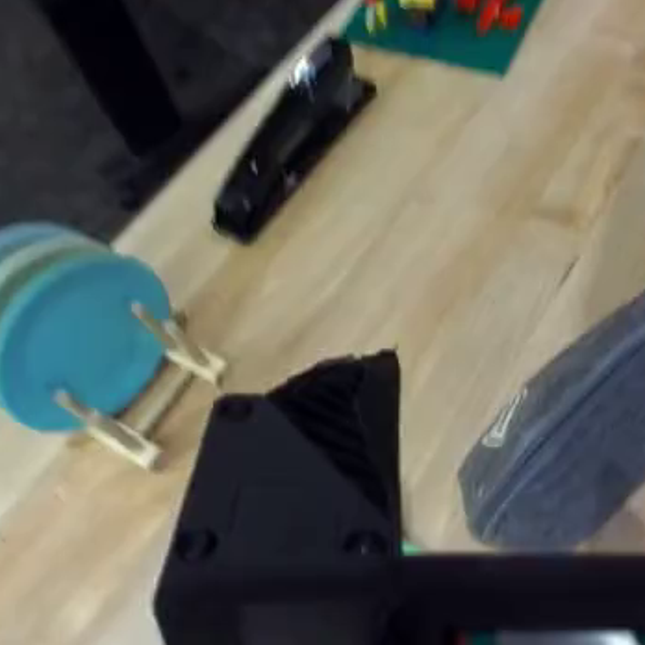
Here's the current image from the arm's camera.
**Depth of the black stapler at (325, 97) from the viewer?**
approx. 52.6 cm

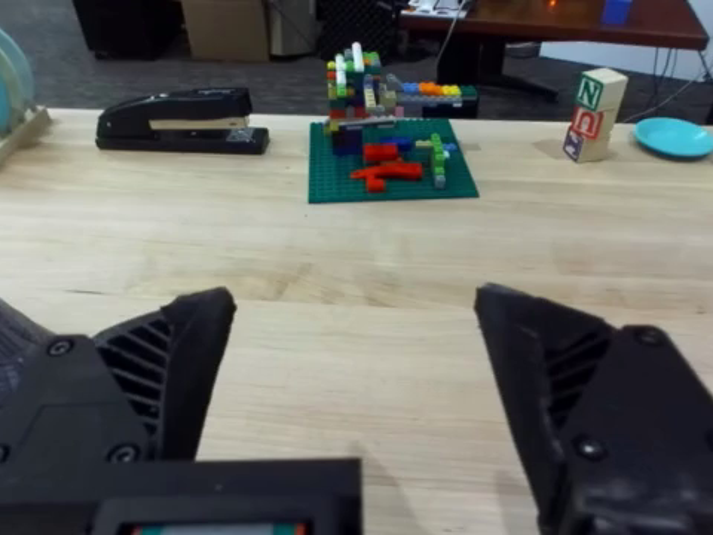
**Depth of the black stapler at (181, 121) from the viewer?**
approx. 57.1 cm

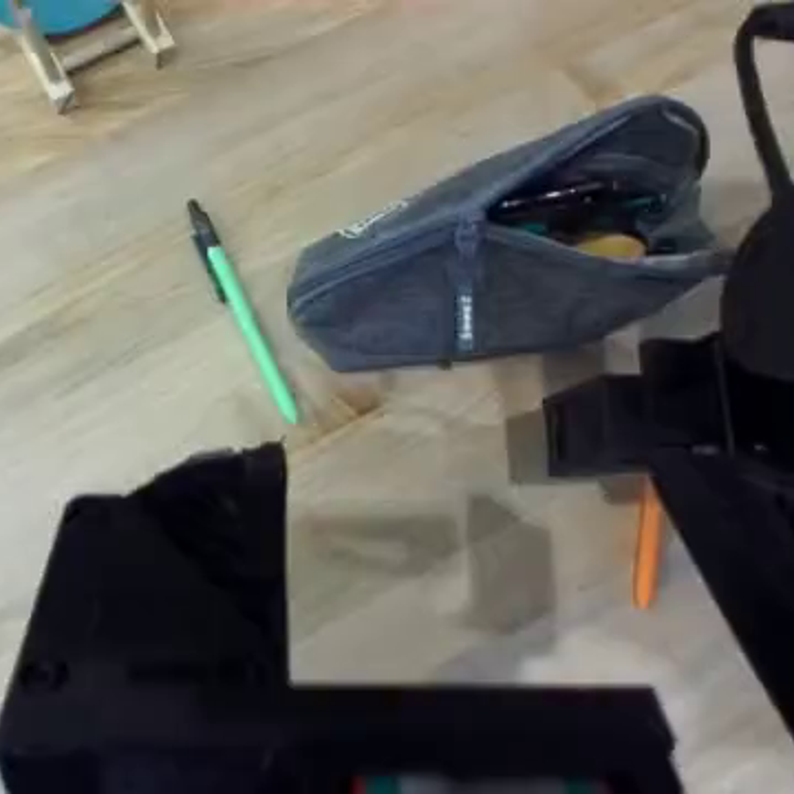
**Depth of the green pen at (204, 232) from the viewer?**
approx. 47.0 cm

